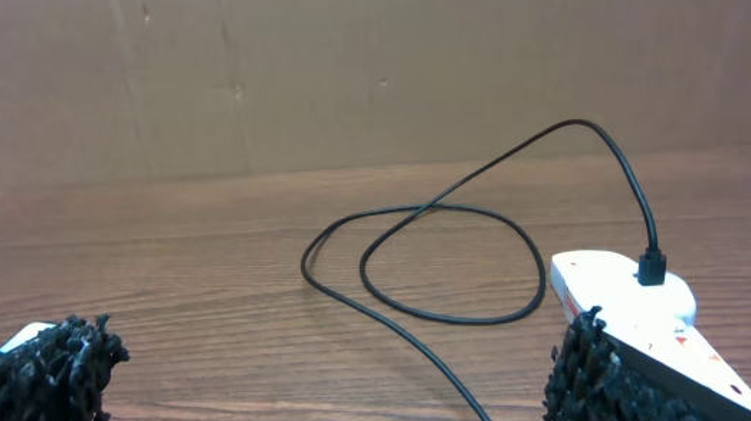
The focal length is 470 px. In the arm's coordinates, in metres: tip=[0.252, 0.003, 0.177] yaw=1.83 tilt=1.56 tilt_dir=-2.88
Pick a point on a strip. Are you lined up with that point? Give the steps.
Strip: pixel (635, 305)
Where the gripper would land if lowered straight down: below the image
Gap right in the image ≈ 0.165 m
Gap up in the image ≈ 0.145 m
Image right, in the arm's axes = (cos(yaw), sin(yaw)) = (cos(1.83), sin(1.83)) = (-0.256, 0.967)
Image up, in the arm's axes = (-sin(yaw), cos(yaw)) = (-0.967, -0.256)
Move = gap right × image right + gap up × image up = 0.165 × (-0.256, 0.967) + 0.145 × (-0.967, -0.256) = (-0.182, 0.122) m
Target = tip + move = (0.252, 0.003) + (-0.182, 0.122) = (0.070, 0.125) m
Distance to move = √((-0.182)² + 0.122²) = 0.219 m
Lined up (within 0.02 m)? 0.219 ≥ 0.02, so no
